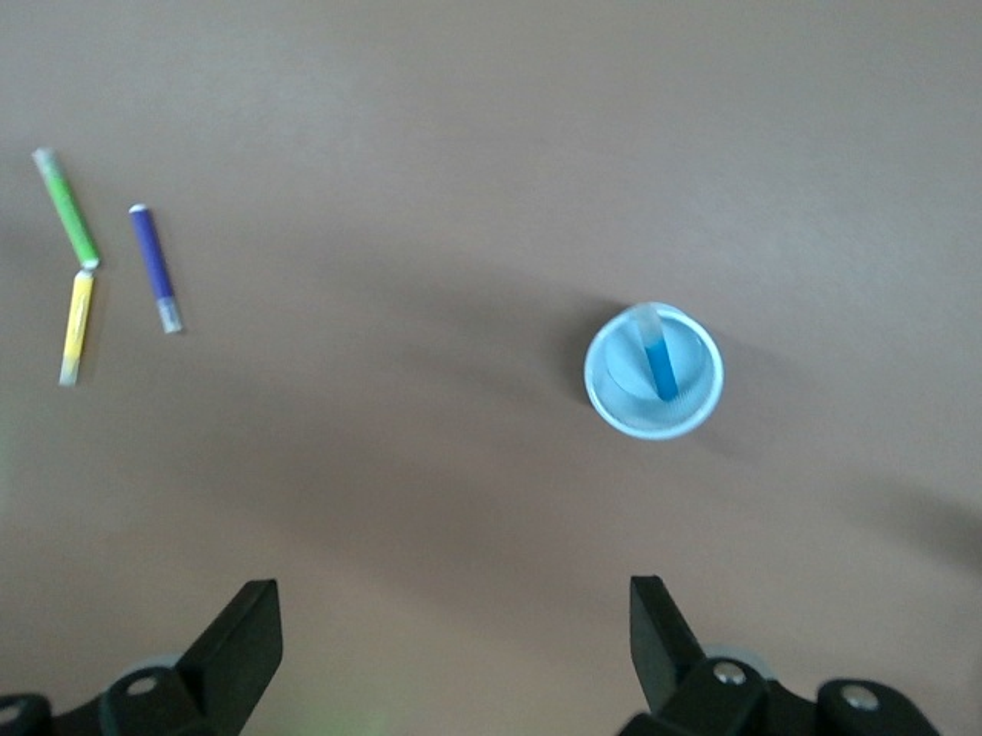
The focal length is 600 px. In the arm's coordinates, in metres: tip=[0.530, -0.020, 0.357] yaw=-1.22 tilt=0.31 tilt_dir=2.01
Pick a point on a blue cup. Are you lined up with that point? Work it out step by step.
Blue cup: at (625, 399)
Spot straight below the gripper: (589, 403)
Offset right in the image ≈ 0.019 m
Offset up in the image ≈ -0.009 m
Image right, in the arm's axes = (cos(yaw), sin(yaw)) = (cos(-1.22), sin(-1.22)) = (0.344, -0.939)
Image up, in the arm's axes = (-sin(yaw), cos(yaw)) = (0.939, 0.344)
Move = offset right × image right + offset up × image up = 0.019 × (0.344, -0.939) + (-0.009) × (0.939, 0.344) = (-0.002, -0.021) m
Goal = tip + move = (0.530, -0.020) + (-0.002, -0.021) = (0.528, -0.041) m
Distance to move = √((-0.002)² + (-0.021)²) = 0.021 m
Lined up (within 0.02 m)? 0.021 ≥ 0.02, so no
